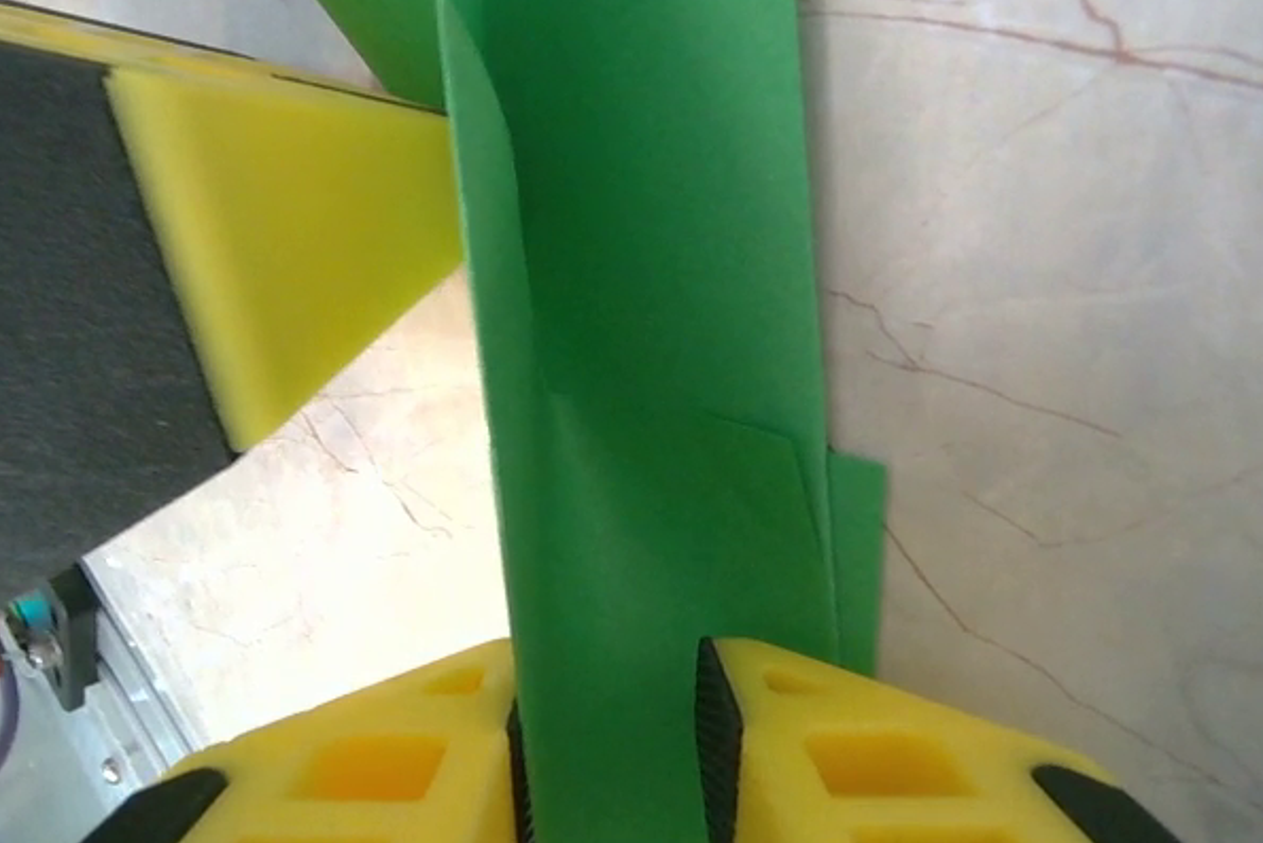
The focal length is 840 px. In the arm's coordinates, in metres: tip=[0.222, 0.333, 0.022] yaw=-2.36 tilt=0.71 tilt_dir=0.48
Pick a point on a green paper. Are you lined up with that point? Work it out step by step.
Green paper: pixel (678, 506)
Where the gripper would land if it went straight down: (659, 652)
Error right in the picture ≈ 0.001 m
Error up in the picture ≈ 0.018 m
Picture right, in the arm's axes = (cos(yaw), sin(yaw)) = (cos(-2.36), sin(-2.36)) = (-0.710, -0.704)
Picture up, in the arm's axes = (-sin(yaw), cos(yaw)) = (0.704, -0.710)
Move = error right × picture right + error up × picture up = 0.001 × (-0.710, -0.704) + 0.018 × (0.704, -0.710) = (0.012, -0.013) m
New position = tip + move = (0.222, 0.333) + (0.012, -0.013) = (0.234, 0.320) m
Distance to move = √(0.012² + (-0.013)²) = 0.018 m
Lined up (within 0.02 m)? 0.018 < 0.02, so yes
